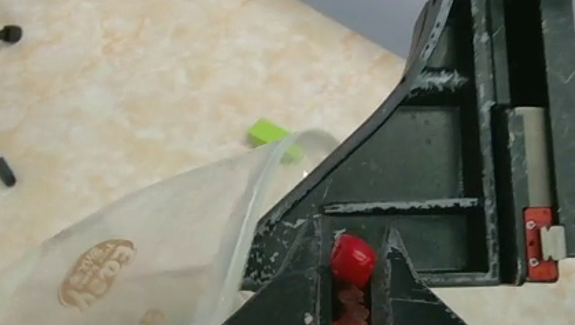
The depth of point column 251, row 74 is 63 centimetres.
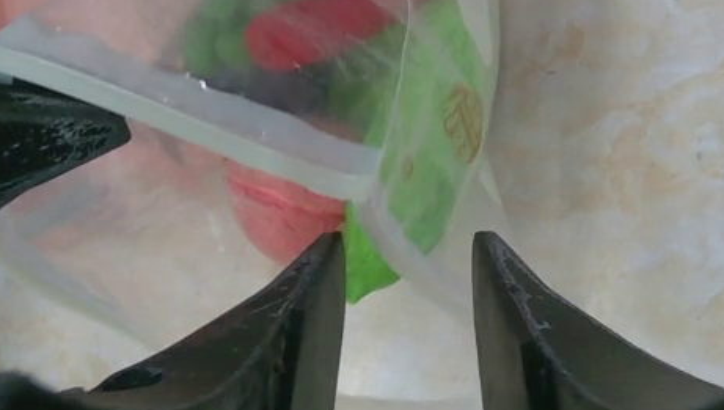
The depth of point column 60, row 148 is 17 centimetres.
